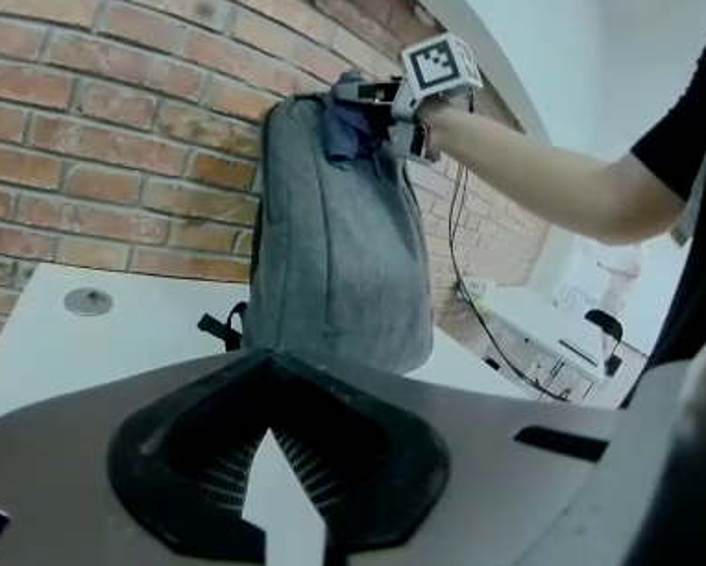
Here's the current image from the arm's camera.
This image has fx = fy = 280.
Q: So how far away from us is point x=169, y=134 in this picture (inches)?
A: About 11.6 inches
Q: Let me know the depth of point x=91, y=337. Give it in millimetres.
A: About 230 millimetres
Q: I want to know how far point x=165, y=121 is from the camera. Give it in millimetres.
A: About 283 millimetres
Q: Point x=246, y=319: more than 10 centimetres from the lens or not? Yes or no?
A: Yes
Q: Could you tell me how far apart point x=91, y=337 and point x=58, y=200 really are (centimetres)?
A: About 21.1 centimetres
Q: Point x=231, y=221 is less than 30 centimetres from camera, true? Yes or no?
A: No
